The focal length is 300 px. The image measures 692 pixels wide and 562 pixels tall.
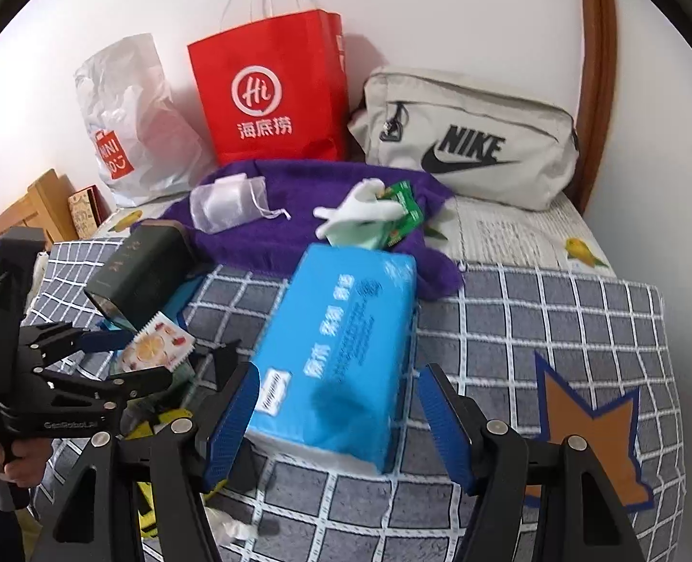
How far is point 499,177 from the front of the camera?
1.160 feet

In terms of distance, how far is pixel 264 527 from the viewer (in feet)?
0.446

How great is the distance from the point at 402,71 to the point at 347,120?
0.138 metres

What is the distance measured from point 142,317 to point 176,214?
17.5 cm

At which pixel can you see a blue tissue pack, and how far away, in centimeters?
(333, 349), 16.6 centimeters

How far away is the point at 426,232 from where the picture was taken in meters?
0.335

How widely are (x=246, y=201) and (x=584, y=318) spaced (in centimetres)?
41.6

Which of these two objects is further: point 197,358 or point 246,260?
point 246,260

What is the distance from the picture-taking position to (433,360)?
0.714ft

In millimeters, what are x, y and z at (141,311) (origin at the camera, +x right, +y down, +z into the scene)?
(-206, 29, 246)

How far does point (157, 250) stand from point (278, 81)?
0.296 m

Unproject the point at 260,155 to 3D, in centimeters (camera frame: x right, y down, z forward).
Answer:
(-14.3, -21.3, 45.5)

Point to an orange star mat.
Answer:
(593, 440)

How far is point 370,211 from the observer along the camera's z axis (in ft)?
0.911

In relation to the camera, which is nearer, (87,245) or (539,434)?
(539,434)

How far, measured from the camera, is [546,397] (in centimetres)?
18.3

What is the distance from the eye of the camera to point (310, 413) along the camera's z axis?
5.56 inches

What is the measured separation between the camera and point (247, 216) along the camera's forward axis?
36.2 cm

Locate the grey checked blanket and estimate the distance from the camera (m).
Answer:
(549, 311), 0.232 m

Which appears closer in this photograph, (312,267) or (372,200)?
(312,267)
